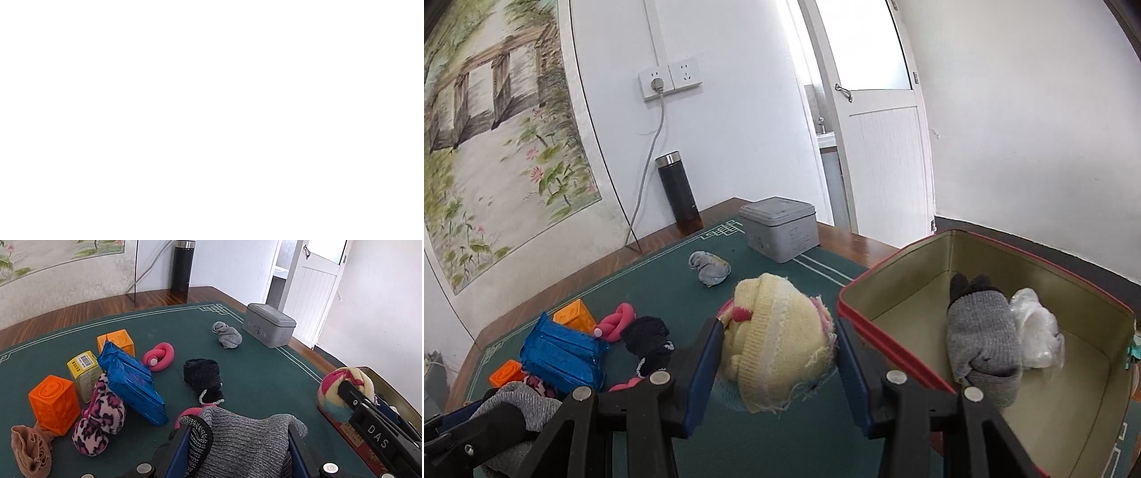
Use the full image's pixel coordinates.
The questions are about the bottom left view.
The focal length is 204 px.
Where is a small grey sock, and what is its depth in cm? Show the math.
Location: (228, 335)
Edge pixels: (218, 340), (234, 328)
Apparent span = √((234 − 218)² + (340 − 328)²) = 20 px
True span ≈ 4.1 cm
Depth = focal length × true span / apparent span = 204 × 4.1 / 20 = 41.8 cm
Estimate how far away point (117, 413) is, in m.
0.178
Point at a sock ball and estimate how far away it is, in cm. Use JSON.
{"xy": [334, 391], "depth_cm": 20.0}
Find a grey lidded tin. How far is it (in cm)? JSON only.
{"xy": [269, 328], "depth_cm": 44.4}
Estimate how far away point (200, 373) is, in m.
0.286
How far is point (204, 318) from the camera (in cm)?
51.8
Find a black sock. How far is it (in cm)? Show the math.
Location: (203, 376)
Edge pixels: (186, 383), (221, 380)
Apparent span = √((221 − 186)² + (383 − 380)²) = 35 px
True span ≈ 5.2 cm
Depth = focal length × true span / apparent span = 204 × 5.2 / 35 = 30.3 cm
